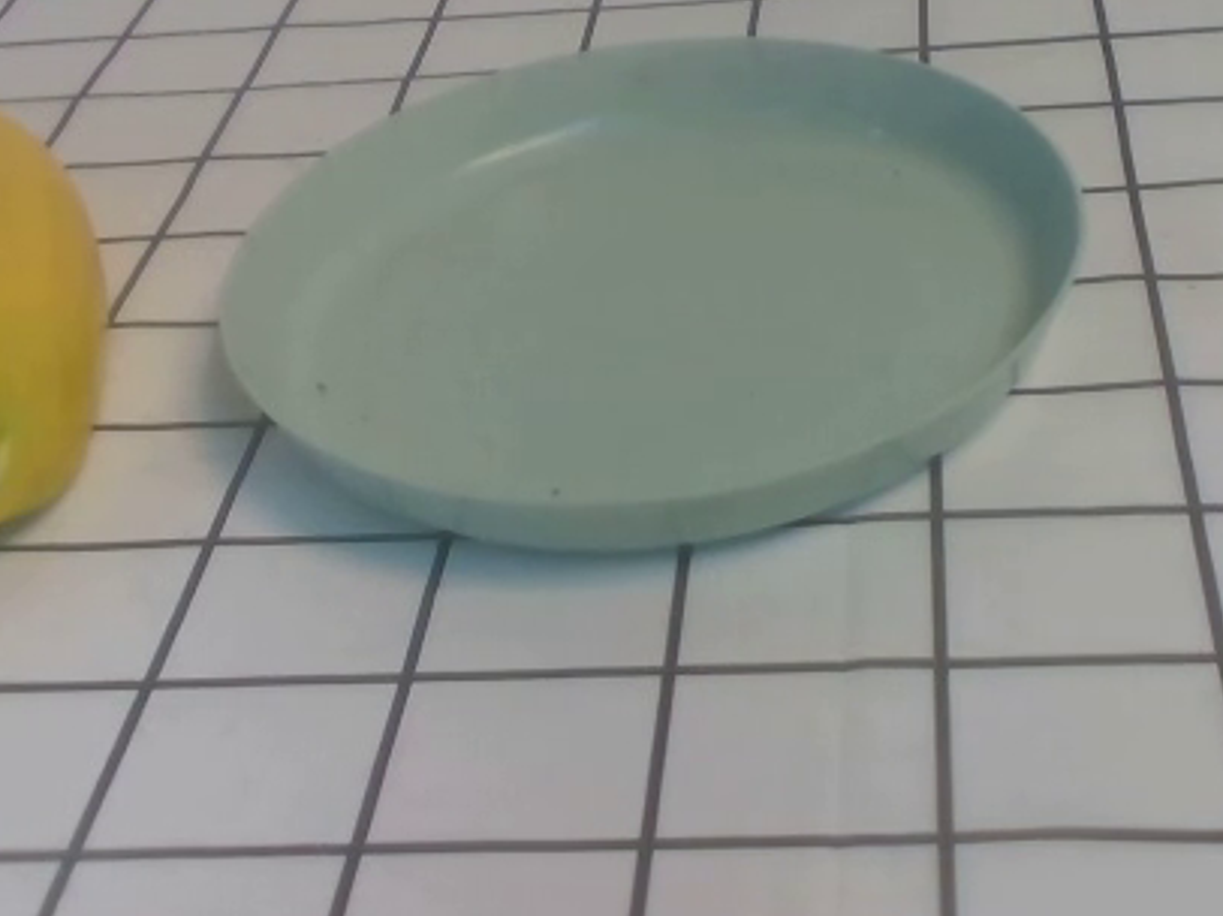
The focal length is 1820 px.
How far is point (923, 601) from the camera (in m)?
0.337
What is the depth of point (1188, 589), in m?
0.334
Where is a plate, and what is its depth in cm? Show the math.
Location: (652, 293)
Edges: (227, 348), (1076, 242)
Size in the image = sqrt((1076 - 227)^2 + (348 - 242)^2) = 856 px
Actual size: about 18.4 cm
Distance = focal length * actual size / size in the image = 1820 * 18.4 / 856 = 39.1 cm
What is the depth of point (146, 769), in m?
0.321
